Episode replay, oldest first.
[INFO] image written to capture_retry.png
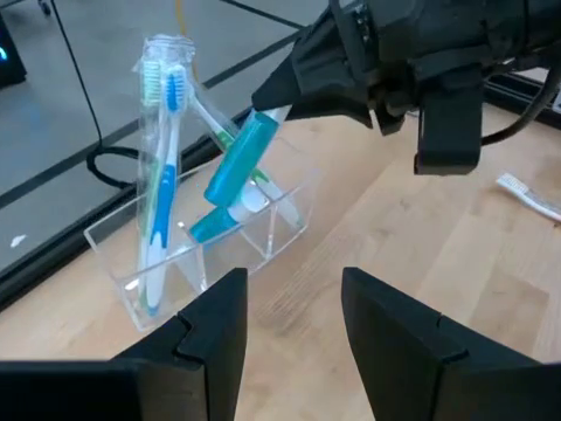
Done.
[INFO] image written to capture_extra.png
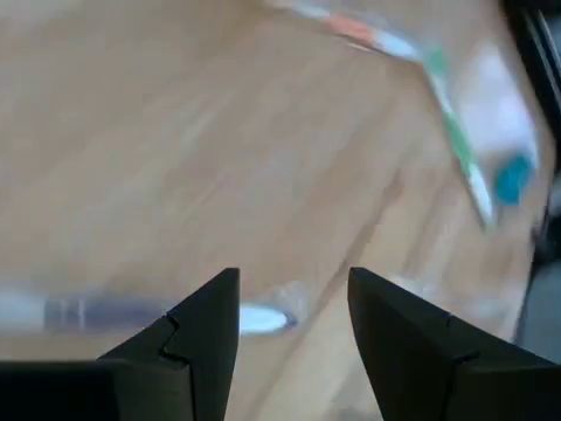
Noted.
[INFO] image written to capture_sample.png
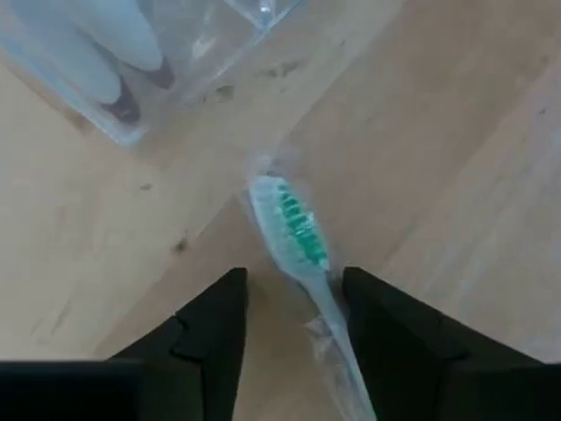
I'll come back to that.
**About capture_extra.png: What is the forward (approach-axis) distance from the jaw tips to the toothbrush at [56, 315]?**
18 millimetres

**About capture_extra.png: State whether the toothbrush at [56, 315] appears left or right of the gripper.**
left

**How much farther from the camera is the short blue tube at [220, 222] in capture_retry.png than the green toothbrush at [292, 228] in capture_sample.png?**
171 millimetres

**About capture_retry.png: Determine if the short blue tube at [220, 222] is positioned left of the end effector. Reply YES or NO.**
YES

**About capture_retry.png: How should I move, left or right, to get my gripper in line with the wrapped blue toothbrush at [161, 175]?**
left

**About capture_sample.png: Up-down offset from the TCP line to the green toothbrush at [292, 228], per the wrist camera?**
up by 16 millimetres

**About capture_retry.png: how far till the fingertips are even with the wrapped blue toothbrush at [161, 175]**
138 millimetres

